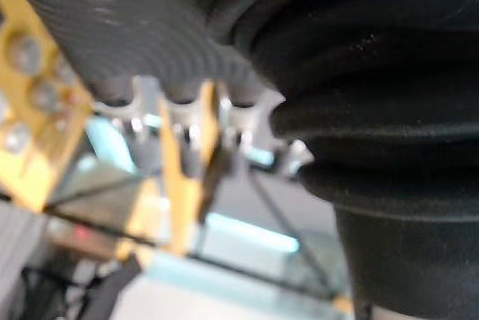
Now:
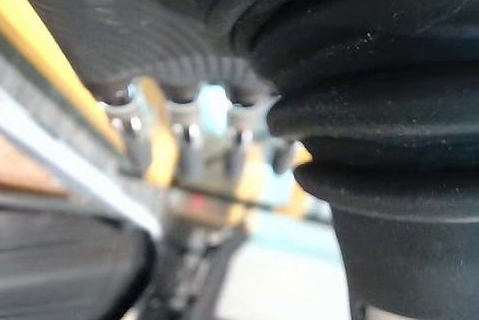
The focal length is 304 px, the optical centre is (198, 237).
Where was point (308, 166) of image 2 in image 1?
on the gripper
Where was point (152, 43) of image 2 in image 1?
on the gripper
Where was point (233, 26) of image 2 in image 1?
on the gripper
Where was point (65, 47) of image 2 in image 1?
on the gripper
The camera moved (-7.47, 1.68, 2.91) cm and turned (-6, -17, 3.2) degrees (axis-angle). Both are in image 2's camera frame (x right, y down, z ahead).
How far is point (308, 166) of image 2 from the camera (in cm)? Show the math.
In image 1: it moves with the camera, so can't triangulate
Depth by eye ≈ 7.5 cm
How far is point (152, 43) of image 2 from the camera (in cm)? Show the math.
In image 1: it moves with the camera, so can't triangulate
Depth by eye ≈ 7.8 cm
